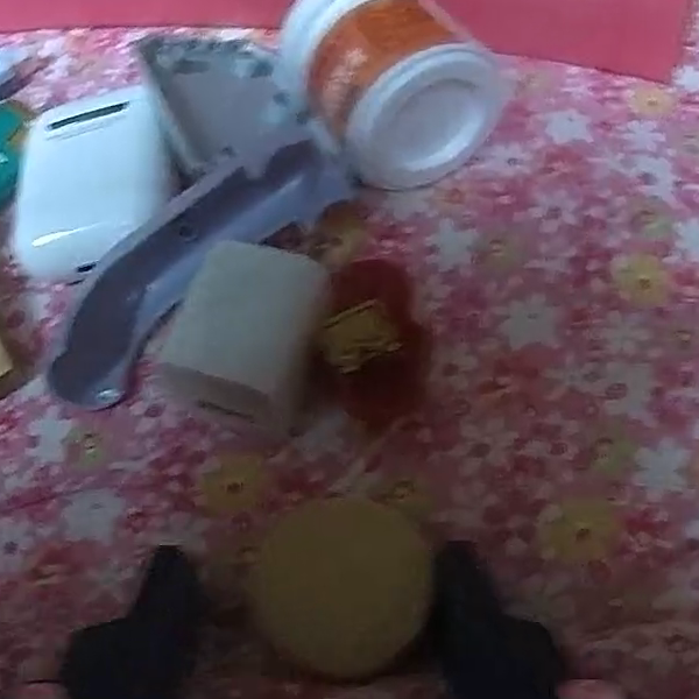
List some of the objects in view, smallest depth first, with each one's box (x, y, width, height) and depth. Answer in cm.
1. white power adapter: [156, 241, 171, 196], 12.7 cm
2. red packaged candy: [317, 259, 113, 172], 13.3 cm
3. light blue plastic object: [47, 120, 307, 290], 14.0 cm
4. white power adapter: [12, 86, 163, 195], 15.9 cm

